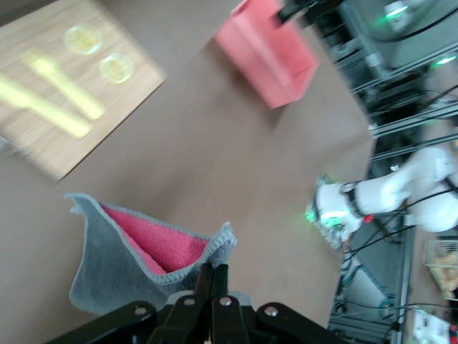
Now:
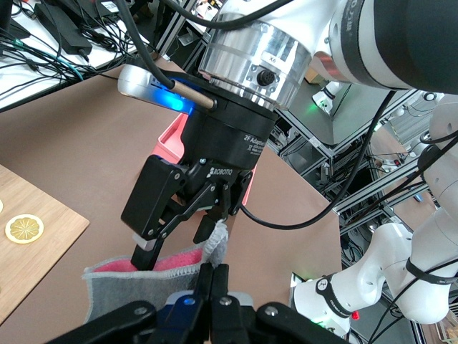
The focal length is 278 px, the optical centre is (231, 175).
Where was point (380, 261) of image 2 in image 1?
[411, 175]
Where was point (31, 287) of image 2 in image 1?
[121, 120]
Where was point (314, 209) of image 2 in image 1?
[354, 127]
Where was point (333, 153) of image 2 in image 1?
[387, 77]
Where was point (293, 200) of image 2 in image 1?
[337, 112]
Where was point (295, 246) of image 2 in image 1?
[329, 153]
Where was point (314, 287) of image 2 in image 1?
[338, 189]
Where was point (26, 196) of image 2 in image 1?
[118, 39]
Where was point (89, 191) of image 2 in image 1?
[164, 51]
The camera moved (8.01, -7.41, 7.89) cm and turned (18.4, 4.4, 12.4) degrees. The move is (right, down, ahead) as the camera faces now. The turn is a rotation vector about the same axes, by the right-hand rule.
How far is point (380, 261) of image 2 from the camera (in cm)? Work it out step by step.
Same point in image 1: (411, 175)
Lens distortion: small
Without the rotation = (411, 175) rotated by (-18.4, -4.4, -12.4) degrees = (392, 228)
Parallax in y = 228 - 261 = -33 px
Pixels from centre = 228 - 175 = 53 px
Depth = (focal length * move down - pixels from centre * move ahead) / parallax = (278 * (-7.41) - 53 * 7.89) / (-33) = (-2059.98 - 418.17) / (-33) = -2478.15 / (-33) = 75.1 cm
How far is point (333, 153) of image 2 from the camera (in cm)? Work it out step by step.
Same point in image 1: (387, 77)
Lens distortion: small
Without the rotation = (387, 77) rotated by (-18.4, -4.4, -12.4) degrees = (338, 146)
Parallax in y = 146 - 153 = -7 px, too small to triangulate
Depth ~ 239.9 cm
